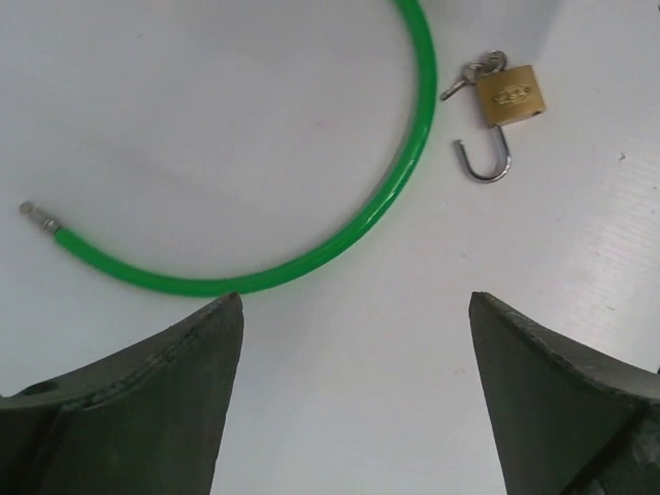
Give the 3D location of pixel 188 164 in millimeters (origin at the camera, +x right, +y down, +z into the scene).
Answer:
(-96, -57, 311)

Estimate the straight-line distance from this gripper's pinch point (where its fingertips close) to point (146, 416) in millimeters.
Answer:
78

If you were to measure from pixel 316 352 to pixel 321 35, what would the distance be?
0.700 ft

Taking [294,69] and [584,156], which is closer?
[584,156]

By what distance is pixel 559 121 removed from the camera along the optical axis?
275 mm

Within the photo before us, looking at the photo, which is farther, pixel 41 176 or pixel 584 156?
pixel 41 176

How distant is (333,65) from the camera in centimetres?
30.1

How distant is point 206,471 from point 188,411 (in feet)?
0.082

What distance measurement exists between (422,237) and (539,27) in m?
0.160

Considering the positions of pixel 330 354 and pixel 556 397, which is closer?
pixel 556 397

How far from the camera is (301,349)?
288 millimetres

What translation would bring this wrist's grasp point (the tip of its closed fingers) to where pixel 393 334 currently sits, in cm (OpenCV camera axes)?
(3.2, 3.7, 13.1)

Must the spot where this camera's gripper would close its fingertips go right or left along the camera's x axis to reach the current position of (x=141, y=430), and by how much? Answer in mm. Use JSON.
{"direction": "left", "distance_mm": 44}

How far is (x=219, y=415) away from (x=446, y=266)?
0.189 metres

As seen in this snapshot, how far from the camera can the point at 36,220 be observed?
31.7 centimetres

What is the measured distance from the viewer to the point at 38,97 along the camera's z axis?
333 mm

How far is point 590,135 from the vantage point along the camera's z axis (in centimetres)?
27.2

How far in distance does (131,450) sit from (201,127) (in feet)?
0.871

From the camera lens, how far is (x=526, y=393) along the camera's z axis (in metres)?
0.096

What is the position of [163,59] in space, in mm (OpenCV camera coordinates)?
(-117, -133, 320)

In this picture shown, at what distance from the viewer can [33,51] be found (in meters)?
0.337

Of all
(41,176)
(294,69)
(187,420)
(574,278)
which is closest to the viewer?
(187,420)

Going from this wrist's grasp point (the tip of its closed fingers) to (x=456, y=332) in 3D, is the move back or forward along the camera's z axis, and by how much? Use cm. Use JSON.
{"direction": "forward", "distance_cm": 12.5}

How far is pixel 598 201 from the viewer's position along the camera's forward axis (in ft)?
0.877

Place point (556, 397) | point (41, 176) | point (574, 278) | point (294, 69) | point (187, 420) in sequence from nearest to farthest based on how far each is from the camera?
point (556, 397) < point (187, 420) < point (574, 278) < point (294, 69) < point (41, 176)

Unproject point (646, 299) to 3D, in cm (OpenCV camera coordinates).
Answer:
(19.5, 3.2, 25.8)

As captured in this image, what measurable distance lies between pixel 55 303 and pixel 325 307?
0.188m
